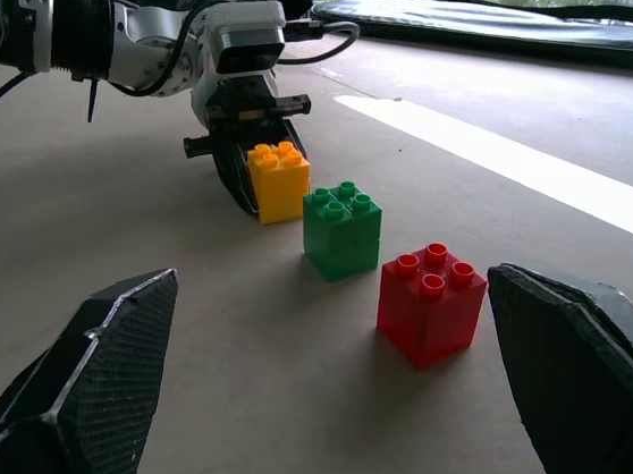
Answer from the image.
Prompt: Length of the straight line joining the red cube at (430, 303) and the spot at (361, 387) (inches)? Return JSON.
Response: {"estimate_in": 1.7}

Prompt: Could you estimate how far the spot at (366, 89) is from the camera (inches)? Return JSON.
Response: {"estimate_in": 19.2}

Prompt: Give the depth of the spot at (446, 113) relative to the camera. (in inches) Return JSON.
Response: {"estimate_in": 16.6}

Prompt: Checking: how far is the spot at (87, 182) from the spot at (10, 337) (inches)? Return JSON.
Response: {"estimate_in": 5.7}

